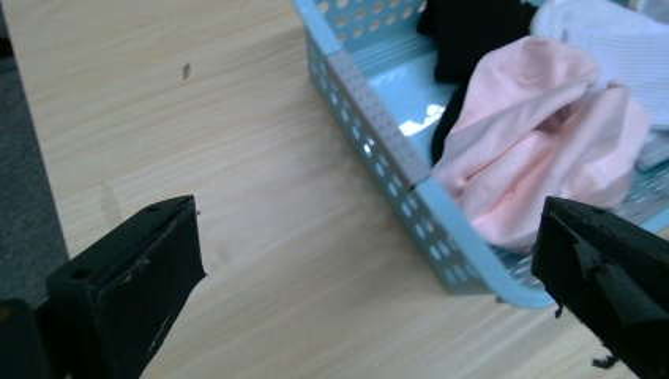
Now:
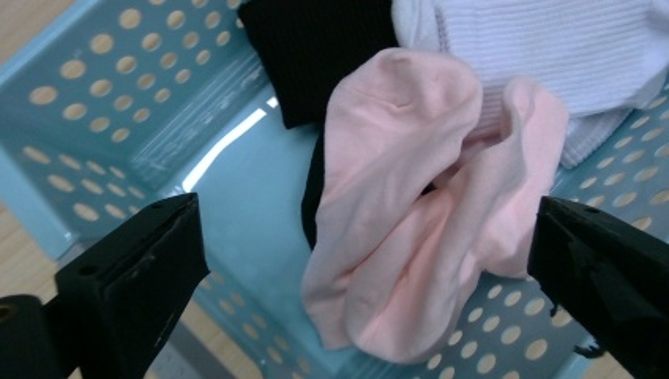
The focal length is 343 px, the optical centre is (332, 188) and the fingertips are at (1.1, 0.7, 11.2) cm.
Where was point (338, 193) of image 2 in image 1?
[466, 127]
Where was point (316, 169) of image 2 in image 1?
[452, 109]
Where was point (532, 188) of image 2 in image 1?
[621, 154]
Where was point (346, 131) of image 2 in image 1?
[484, 86]
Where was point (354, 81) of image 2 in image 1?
[502, 51]
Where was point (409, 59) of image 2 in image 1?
[548, 42]
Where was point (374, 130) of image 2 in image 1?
[504, 92]
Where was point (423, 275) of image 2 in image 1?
[529, 191]
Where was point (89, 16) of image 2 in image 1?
out of view
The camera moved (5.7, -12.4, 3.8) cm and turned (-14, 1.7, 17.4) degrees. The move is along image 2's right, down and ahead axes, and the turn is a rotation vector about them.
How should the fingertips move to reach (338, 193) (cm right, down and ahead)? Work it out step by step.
Same point in image 1: (466, 127)
Lens distortion: small
Corrected for the turn = (466, 127) rotated by (14, -1.7, -17.4) degrees = (427, -3)
Parallax in y = -3 − 193 = -196 px
Pixels from centre = -3 − 188 = -191 px
Depth = (focal length × move down − pixels from centre × move ahead) / parallax = (343 × (-12.4) − (-191) × 3.8) / (-196) = (-4253.2 − (-725.8)) / (-196) = -3527.4 / (-196) = 18.0 cm
Right of the camera = (x − centre x) × depth / focal length = (338 − 332) × 18.0 / 343 = 0.3 cm
Down from the camera = (y − centre y) × depth / focal length = (193 − 188) × 18.0 / 343 = 0.3 cm
From the fingertips = (right, down, depth) − fingertips = (0.3, 0.3, 18.0) − (1.1, 0.7, 11.2) = (-0.8, -0.4, 6.8) cm
Between the fingers? no
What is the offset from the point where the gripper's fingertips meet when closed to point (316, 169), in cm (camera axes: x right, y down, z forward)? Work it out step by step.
Same point in image 1: (452, 109)
Lens distortion: small
Corrected for the turn = (452, 109) rotated by (14, -1.7, -17.4) degrees = (408, -20)
Parallax in y = -20 − 169 = -189 px
Pixels from centre = -20 − 188 = -208 px
Depth = (focal length × move down − pixels from centre × move ahead) / parallax = (343 × (-12.4) − (-208) × 3.8) / (-189) = (-4253.2 − (-790.4)) / (-189) = -3462.8 / (-189) = 18.3 cm
Right of the camera = (x − centre x) × depth / focal length = (316 − 332) × 18.3 / 343 = -0.9 cm
Down from the camera = (y − centre y) × depth / focal length = (169 − 188) × 18.3 / 343 = -1.0 cm
From the fingertips = (right, down, depth) − fingertips = (-0.9, -1.0, 18.3) − (1.1, 0.7, 11.2) = (-2.0, -1.7, 7.1) cm
Between the fingers? no
